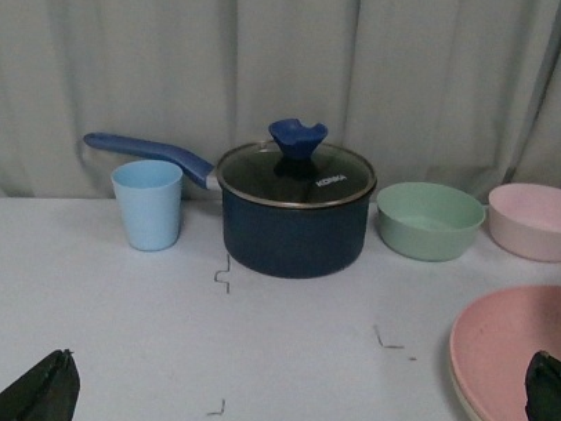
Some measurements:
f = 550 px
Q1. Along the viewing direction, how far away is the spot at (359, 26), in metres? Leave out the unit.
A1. 0.588

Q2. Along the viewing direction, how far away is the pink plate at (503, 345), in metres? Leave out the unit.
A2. 0.476

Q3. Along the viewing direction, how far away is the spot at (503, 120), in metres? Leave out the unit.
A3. 0.663

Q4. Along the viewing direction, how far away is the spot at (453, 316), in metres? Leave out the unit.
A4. 0.532

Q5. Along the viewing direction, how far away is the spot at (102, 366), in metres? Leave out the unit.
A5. 0.452

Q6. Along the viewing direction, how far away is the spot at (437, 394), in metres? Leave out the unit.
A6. 0.440

